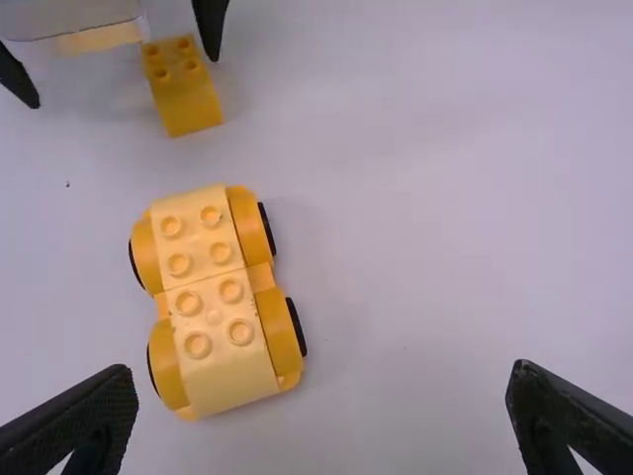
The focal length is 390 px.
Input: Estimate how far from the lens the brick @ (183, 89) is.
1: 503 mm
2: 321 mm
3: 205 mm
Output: 3
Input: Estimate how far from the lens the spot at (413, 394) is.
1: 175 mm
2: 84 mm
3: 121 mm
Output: 1
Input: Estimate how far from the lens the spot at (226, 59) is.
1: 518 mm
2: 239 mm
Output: 2
